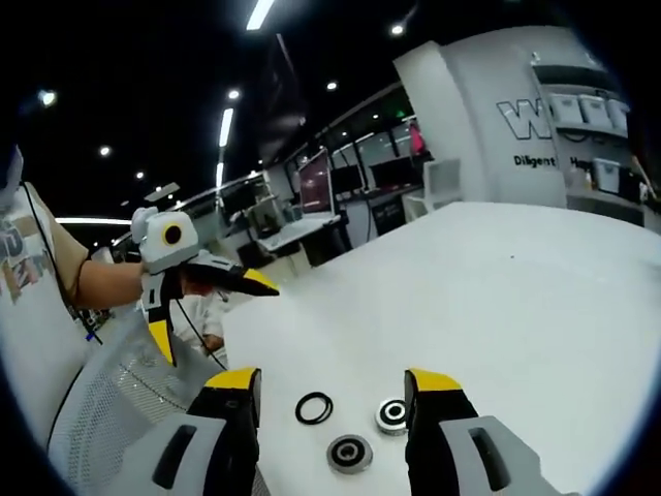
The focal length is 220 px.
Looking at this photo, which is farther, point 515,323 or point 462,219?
point 462,219

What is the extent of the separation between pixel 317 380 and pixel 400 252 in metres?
0.429

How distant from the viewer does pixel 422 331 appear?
0.293 meters

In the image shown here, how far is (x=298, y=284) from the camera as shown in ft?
1.911

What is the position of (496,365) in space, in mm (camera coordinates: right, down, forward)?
(196, 123, 186)

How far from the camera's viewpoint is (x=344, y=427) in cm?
18.7

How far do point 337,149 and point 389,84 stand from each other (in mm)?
1831

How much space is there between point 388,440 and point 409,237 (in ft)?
2.047

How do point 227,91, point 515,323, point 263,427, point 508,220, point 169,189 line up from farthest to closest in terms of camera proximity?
point 169,189
point 227,91
point 508,220
point 515,323
point 263,427

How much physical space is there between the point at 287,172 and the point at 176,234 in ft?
16.072

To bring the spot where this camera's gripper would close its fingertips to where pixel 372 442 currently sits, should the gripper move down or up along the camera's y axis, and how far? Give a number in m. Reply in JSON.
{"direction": "down", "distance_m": 0.118}

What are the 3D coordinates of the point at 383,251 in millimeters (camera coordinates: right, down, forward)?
(148, -32, 631)

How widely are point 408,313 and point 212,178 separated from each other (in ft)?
16.064

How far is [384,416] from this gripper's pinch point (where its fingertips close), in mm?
112

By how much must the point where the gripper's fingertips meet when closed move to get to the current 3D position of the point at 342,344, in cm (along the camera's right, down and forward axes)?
(1.0, 6.5, 19.6)

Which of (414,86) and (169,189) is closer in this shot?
(414,86)

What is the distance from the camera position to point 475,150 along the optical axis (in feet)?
5.304

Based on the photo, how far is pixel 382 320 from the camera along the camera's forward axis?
346 millimetres

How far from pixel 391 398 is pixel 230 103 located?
295.0cm

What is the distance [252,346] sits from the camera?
371 millimetres

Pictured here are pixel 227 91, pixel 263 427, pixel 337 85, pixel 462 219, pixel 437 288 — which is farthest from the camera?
pixel 337 85

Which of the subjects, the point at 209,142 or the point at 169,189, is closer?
the point at 209,142

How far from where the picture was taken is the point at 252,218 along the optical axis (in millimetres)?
3287

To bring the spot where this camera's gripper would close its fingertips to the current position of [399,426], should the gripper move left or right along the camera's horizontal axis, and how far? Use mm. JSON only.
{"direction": "right", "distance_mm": 59}

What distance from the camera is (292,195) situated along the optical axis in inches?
185.87

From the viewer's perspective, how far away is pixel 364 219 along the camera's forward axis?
2.054 meters

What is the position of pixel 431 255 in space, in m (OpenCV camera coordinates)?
(0.248, -0.017, 0.514)
